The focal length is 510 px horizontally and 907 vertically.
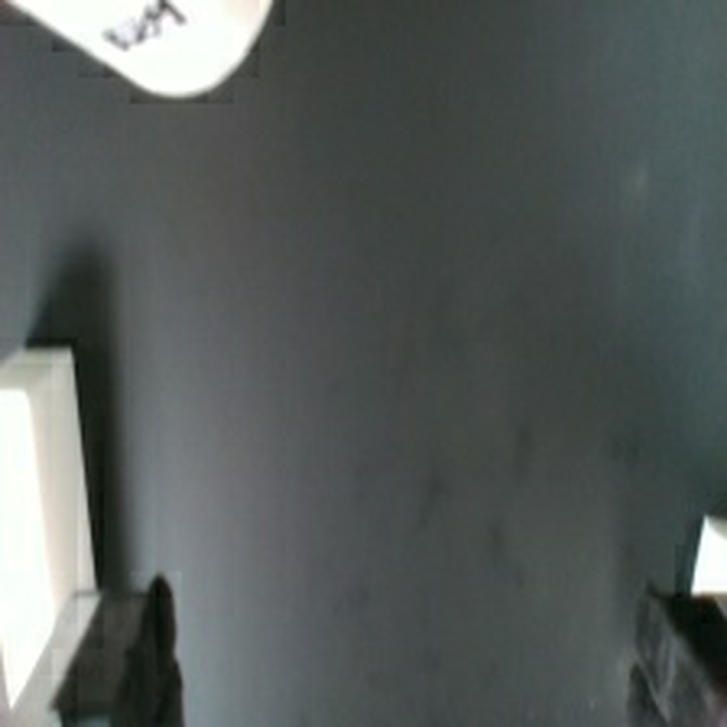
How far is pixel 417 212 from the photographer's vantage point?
200 millimetres

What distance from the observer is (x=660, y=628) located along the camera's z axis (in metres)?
0.08

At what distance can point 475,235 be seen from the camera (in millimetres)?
202

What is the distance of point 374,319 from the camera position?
207 millimetres

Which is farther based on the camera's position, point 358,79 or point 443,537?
point 443,537

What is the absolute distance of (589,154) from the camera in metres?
0.20

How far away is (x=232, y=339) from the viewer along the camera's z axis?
0.680ft

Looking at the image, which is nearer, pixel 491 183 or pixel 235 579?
pixel 491 183

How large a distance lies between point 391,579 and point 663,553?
0.390ft

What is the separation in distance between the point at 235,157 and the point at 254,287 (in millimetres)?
29

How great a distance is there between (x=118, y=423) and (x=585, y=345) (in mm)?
192

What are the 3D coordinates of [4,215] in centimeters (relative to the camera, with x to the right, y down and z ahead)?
(-14.0, -3.1, 19.8)

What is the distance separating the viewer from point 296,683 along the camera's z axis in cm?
23.3

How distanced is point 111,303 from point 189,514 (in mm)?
58

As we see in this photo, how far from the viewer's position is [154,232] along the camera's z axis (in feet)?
0.66

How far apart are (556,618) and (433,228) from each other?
4.48 inches

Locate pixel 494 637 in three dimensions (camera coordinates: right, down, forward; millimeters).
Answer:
(57, 71, 230)

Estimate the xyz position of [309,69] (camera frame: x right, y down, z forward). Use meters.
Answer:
(-0.022, -0.060, 0.191)

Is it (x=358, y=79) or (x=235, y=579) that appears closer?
(x=358, y=79)

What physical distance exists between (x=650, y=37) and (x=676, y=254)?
49mm

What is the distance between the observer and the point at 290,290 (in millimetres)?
204
